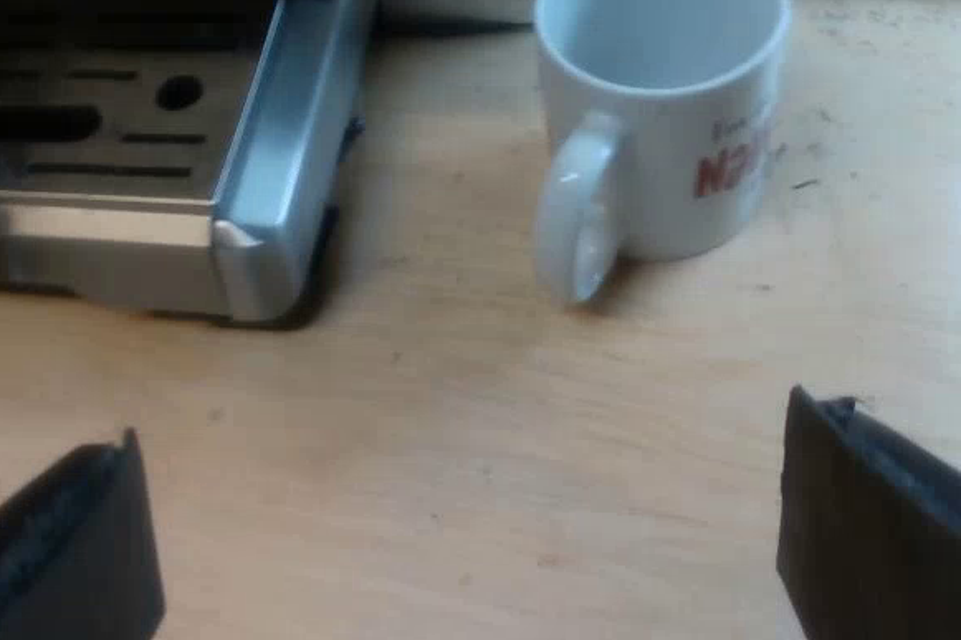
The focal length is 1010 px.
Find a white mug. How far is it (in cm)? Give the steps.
Position in the image: (664, 93)
Opposite edges: (548, 111), (771, 111)
Size in pixels = 771 - 548 = 223 px
True size ~ 7.3 cm
Distance = focal length * true size / size in pixels = 1010 * 7.3 / 223 = 33.1 cm
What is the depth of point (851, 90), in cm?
41.8
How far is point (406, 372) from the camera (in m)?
0.38
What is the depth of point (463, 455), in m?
0.36
